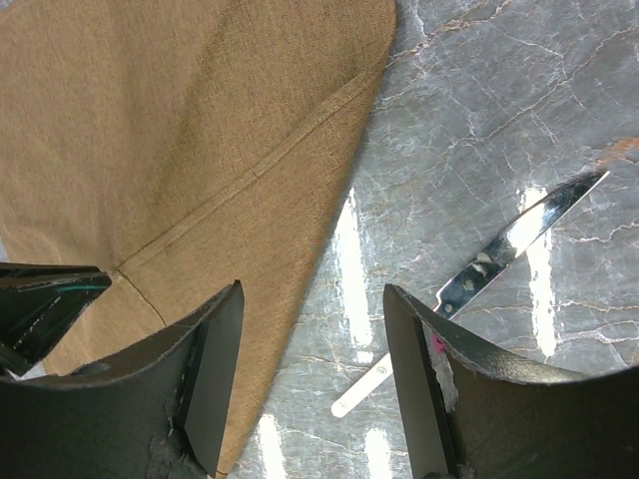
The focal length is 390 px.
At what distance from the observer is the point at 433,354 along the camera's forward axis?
0.088 meters

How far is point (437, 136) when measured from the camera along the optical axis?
230 mm

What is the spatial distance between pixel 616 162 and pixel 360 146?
0.452ft

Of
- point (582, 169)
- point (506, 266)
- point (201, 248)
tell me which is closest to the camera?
point (582, 169)

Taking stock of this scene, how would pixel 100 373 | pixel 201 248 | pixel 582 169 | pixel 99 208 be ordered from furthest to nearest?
1. pixel 99 208
2. pixel 201 248
3. pixel 582 169
4. pixel 100 373

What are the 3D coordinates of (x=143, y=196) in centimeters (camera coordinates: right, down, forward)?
(-15.0, -3.8, 33.3)

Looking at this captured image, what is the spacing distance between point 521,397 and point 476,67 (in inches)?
8.30

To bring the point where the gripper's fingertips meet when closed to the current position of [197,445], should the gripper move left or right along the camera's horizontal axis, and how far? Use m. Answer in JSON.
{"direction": "left", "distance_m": 0.027}

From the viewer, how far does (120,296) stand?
0.373 m

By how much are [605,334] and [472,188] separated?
0.110 metres

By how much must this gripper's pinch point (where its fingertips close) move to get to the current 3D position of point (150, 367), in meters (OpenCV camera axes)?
(-0.030, 0.004, -0.075)

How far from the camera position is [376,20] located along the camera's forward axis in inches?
9.04

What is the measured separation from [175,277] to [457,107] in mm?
260

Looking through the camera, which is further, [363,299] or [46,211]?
[46,211]

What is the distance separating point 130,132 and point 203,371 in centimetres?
28.8

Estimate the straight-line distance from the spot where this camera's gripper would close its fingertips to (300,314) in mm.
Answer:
153

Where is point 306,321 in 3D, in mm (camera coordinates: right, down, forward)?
(-9, 62, 296)

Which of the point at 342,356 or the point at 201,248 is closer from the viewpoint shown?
the point at 342,356

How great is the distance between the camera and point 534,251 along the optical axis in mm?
223

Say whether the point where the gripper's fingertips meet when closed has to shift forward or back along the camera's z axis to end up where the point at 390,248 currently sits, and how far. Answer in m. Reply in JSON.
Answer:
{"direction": "forward", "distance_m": 0.108}

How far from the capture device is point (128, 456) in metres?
0.063

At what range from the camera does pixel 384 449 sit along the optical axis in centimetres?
29.2

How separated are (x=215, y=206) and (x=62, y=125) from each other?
18.1cm

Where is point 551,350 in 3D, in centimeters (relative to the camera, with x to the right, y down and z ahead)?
(13.9, 6.6, 23.0)

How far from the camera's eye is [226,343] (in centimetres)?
12.1

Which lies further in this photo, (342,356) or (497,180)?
(342,356)

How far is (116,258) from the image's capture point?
365mm
